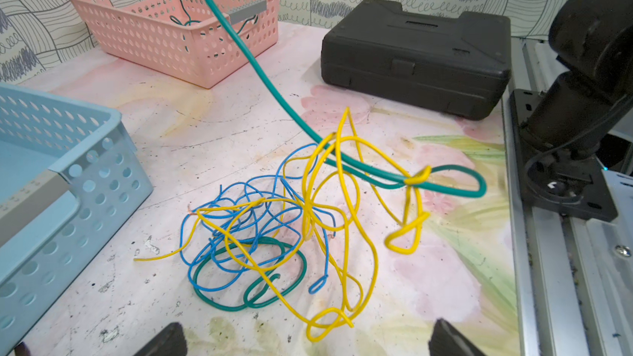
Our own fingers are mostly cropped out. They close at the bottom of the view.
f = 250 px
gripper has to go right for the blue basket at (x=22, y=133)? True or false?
False.
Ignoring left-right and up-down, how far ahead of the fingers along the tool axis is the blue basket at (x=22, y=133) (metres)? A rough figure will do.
0.21 metres.
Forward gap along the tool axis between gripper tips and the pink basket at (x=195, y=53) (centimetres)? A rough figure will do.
32 centimetres.
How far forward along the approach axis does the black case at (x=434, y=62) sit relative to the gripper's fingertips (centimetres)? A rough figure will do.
27 centimetres.
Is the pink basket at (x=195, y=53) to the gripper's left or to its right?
Left.
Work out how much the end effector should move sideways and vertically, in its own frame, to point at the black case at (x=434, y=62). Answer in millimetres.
Right: 150 millimetres / up: 81 millimetres.
